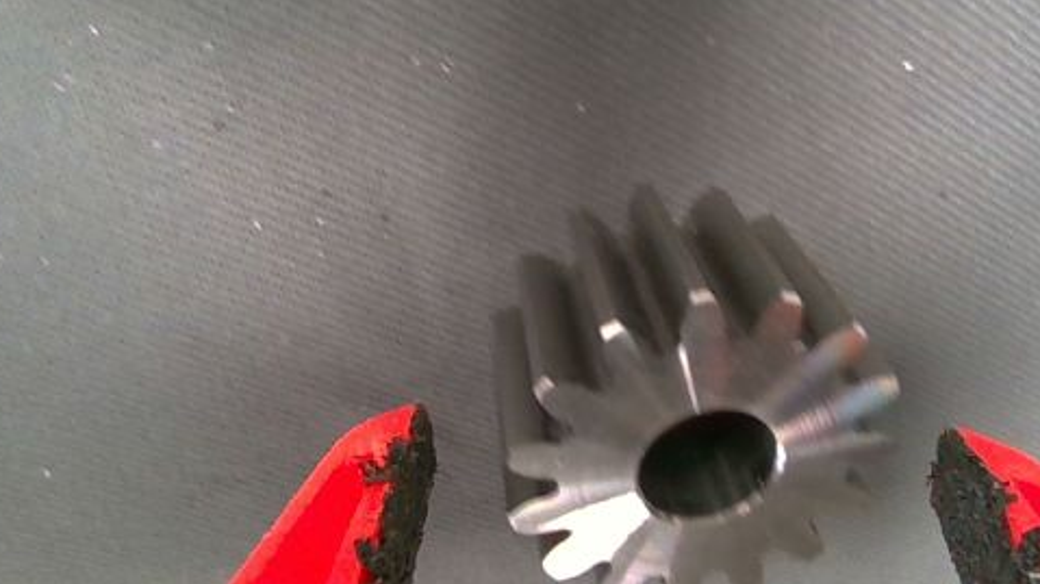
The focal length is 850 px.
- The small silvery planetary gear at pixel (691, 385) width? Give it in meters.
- 0.04 meters
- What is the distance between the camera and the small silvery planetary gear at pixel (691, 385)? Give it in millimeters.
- 81 millimeters
